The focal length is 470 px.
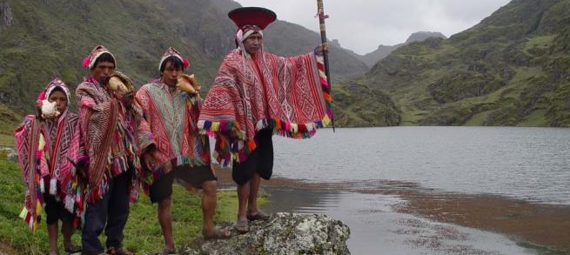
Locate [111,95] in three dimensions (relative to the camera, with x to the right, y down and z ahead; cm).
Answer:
(-226, -42, 606)

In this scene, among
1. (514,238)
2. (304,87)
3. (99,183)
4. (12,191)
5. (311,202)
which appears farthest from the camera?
(311,202)

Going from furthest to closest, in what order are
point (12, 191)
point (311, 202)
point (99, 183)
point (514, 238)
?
point (311, 202) → point (514, 238) → point (12, 191) → point (99, 183)

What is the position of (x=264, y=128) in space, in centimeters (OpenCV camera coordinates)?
(-27, 1, 638)

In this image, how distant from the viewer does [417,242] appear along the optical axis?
17.1m

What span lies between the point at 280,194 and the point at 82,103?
77.5 feet

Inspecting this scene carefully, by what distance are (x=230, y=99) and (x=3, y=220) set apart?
20.2 ft

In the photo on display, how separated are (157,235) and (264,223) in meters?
5.45

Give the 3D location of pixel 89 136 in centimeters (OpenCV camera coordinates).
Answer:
(-246, 11, 585)

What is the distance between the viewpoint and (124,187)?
247 inches

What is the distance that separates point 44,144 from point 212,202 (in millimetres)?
2311

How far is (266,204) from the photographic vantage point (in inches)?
980

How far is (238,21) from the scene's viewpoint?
6.43 m

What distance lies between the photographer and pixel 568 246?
54.5ft

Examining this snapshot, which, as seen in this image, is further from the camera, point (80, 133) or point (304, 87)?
point (304, 87)

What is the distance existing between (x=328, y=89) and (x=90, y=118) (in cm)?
334

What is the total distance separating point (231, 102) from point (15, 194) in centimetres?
895

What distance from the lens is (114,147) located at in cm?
595

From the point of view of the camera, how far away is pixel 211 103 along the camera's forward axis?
20.0 feet

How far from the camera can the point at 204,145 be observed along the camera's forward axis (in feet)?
20.8

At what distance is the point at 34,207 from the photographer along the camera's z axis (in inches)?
242

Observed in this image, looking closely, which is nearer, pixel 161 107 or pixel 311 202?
pixel 161 107
